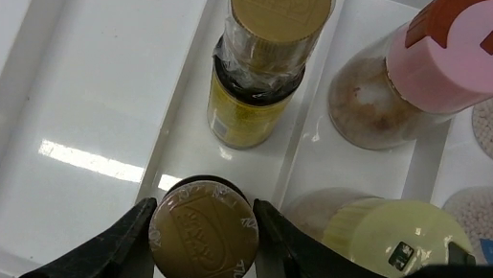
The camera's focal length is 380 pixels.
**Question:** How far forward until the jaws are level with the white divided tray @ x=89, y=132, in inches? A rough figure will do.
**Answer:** 4

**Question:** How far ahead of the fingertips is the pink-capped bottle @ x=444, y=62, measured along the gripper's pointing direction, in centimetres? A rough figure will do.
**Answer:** 4

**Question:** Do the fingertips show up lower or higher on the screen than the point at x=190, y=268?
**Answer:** higher

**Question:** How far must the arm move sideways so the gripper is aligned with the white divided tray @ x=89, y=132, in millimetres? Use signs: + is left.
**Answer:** 77

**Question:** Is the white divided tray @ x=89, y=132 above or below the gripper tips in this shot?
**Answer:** above

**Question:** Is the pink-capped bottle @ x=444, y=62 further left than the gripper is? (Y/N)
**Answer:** N

